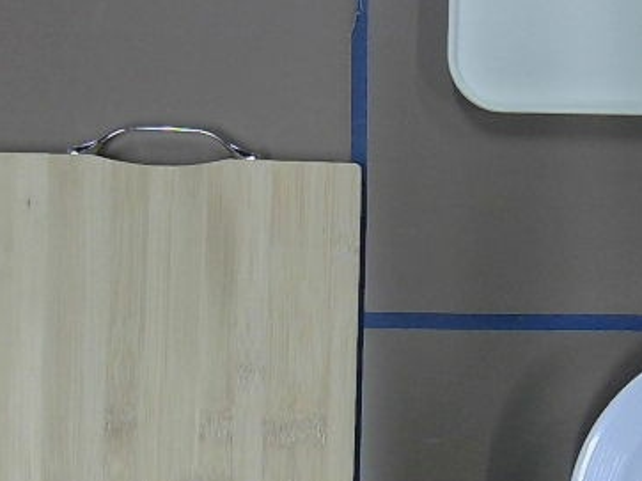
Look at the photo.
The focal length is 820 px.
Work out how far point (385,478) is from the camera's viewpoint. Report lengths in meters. That's 0.501 meters.
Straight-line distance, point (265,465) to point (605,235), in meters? Best guess: 0.253 meters.
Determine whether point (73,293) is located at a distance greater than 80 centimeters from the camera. no
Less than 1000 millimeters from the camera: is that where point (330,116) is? yes
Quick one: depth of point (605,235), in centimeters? Approximately 50.3 centimeters.
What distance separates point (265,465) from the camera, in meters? Roughly 0.489 meters from the viewpoint.
